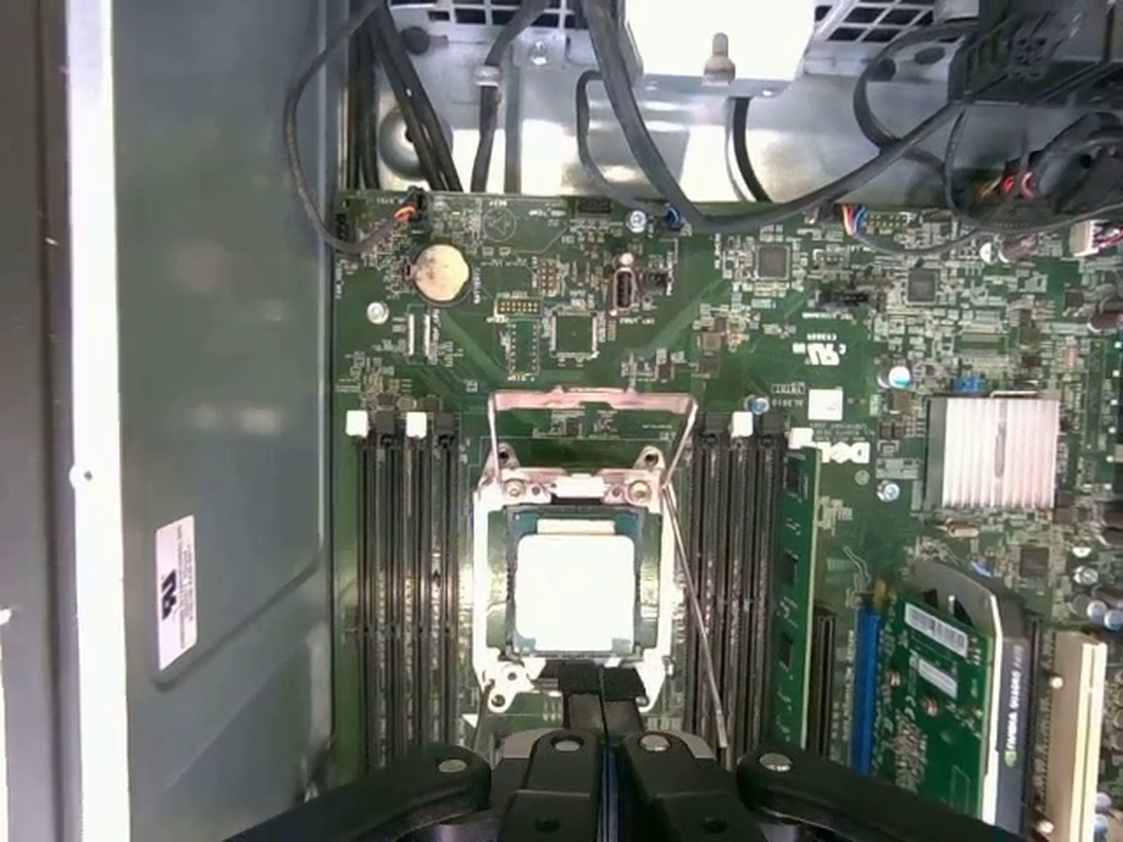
<question>If the camera's axes are x forward, y right, z down, what are the coordinates of the silver heatsink relative to the camera, in metres?</question>
<answer>0.260, 0.163, 0.006</answer>
